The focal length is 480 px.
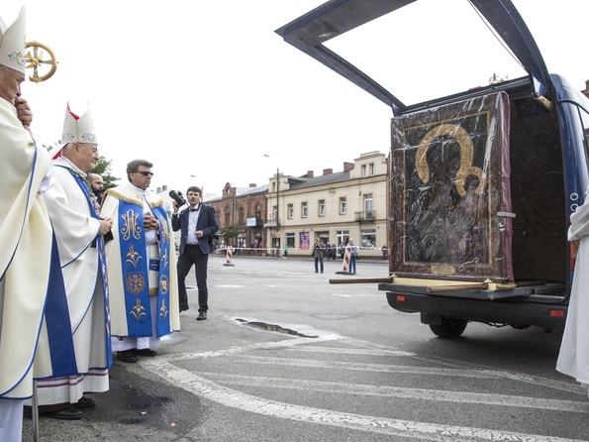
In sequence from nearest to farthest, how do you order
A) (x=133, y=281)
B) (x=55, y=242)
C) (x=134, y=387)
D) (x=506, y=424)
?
(x=55, y=242) < (x=506, y=424) < (x=134, y=387) < (x=133, y=281)

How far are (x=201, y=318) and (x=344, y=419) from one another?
442 centimetres

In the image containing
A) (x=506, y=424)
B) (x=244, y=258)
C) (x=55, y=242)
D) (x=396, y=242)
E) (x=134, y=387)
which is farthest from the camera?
(x=244, y=258)

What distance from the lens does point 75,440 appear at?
9.03 feet

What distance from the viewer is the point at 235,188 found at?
230ft

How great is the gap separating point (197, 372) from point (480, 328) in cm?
433

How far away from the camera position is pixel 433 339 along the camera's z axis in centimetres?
583

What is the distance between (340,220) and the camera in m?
50.1

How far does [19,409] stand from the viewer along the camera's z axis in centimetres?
198

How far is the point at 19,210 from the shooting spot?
6.68 feet

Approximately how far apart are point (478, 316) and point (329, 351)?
5.25ft

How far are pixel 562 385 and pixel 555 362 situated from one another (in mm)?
917

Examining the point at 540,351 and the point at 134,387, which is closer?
the point at 134,387

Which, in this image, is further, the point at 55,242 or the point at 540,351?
the point at 540,351

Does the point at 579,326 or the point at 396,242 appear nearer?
the point at 579,326

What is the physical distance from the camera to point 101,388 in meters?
3.30

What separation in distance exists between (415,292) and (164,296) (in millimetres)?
2512

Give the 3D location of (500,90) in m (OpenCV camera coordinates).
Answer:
(2.13, -1.35, 4.88)

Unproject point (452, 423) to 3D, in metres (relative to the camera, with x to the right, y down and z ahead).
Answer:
(1.01, 1.29, 3.00)

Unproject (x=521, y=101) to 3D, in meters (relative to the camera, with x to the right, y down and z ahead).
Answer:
(2.57, -1.35, 5.32)

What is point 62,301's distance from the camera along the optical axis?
260 centimetres

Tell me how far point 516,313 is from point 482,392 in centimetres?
96

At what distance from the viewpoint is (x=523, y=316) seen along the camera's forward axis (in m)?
4.20
